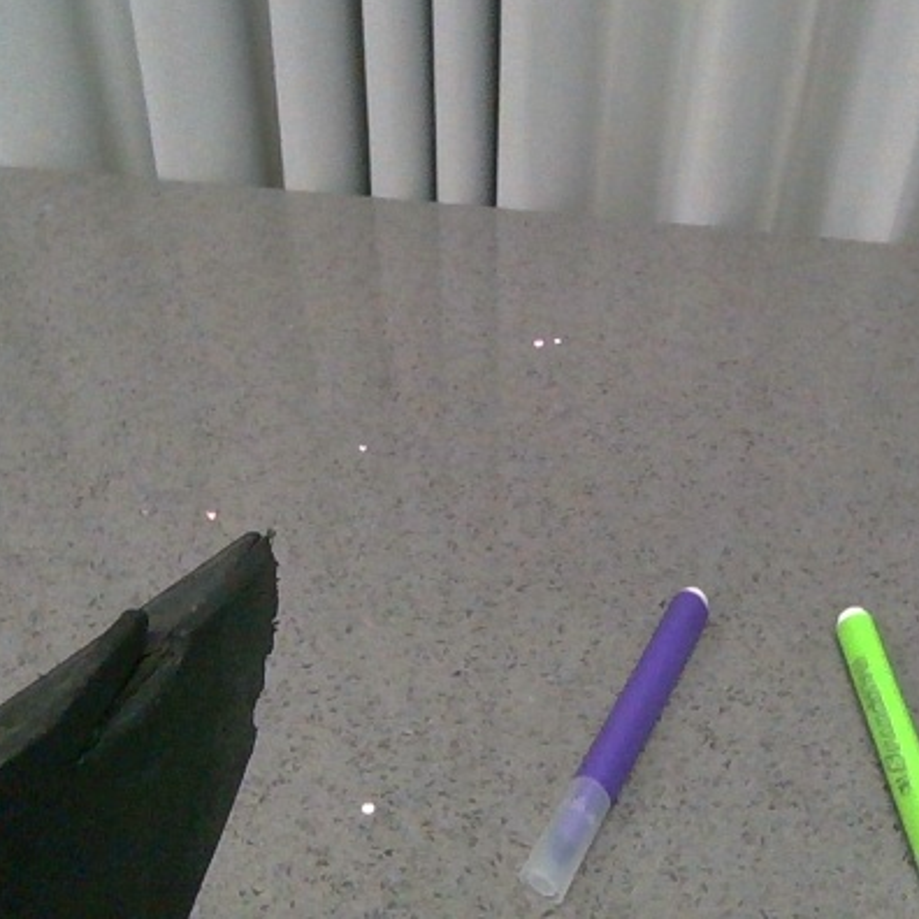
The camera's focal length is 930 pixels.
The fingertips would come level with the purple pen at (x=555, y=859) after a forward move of 4 in.
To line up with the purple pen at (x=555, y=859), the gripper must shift left.
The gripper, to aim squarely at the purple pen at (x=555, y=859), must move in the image down.
